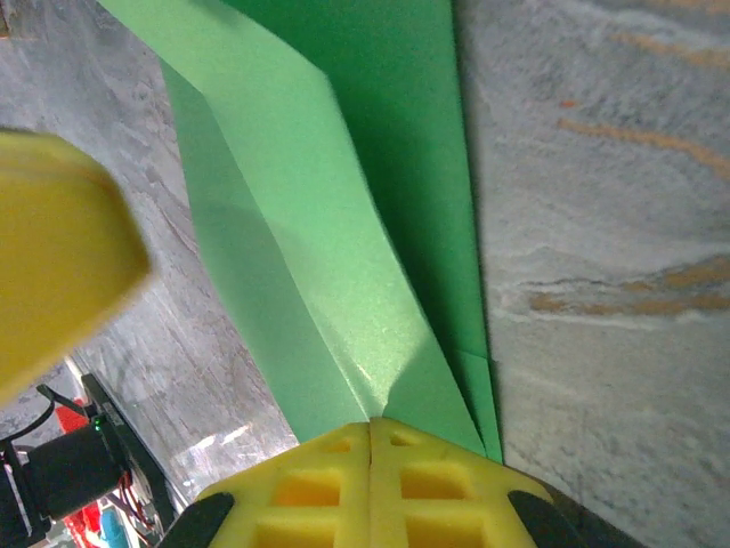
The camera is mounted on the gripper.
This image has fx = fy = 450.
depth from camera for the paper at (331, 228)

I'd estimate 78 millimeters.

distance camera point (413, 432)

Roughly 83 millimeters from the viewpoint.

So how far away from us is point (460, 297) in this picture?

65 millimeters from the camera.

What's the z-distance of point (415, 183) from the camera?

It's 63 millimeters away.

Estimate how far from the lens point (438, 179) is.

Depth: 60 millimeters.

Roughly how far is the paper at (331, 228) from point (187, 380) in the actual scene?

The distance is about 146 millimeters.

